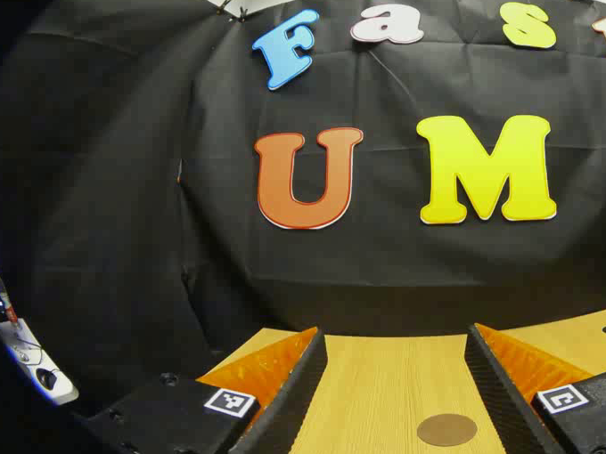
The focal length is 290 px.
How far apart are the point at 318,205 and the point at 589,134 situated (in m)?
0.740

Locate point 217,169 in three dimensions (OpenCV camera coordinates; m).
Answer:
(-0.254, -0.178, 0.787)

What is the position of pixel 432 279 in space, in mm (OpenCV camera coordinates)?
(299, 144, 612)

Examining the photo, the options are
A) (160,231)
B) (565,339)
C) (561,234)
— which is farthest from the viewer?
(160,231)

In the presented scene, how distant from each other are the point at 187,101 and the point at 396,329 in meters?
0.973

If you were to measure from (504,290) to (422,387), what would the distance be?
348mm

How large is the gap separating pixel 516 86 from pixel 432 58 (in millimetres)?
249

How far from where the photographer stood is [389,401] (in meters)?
0.395

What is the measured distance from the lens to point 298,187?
0.732 meters

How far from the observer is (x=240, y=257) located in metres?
0.779

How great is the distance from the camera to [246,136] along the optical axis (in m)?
0.780

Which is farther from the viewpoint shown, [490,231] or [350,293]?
[350,293]

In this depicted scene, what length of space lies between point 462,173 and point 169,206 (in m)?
0.800

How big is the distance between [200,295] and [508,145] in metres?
0.978

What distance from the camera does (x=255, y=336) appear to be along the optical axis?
2.359ft

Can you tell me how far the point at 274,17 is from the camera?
779 millimetres

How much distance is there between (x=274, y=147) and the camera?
75.9cm

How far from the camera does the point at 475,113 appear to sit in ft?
1.811

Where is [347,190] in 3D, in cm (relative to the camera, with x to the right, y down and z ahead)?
(10.6, -10.3, 68.6)

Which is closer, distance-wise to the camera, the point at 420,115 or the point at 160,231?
the point at 420,115

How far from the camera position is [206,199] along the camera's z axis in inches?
31.05

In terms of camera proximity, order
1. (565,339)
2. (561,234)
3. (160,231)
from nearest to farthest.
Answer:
(565,339)
(561,234)
(160,231)

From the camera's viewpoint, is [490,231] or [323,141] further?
[323,141]
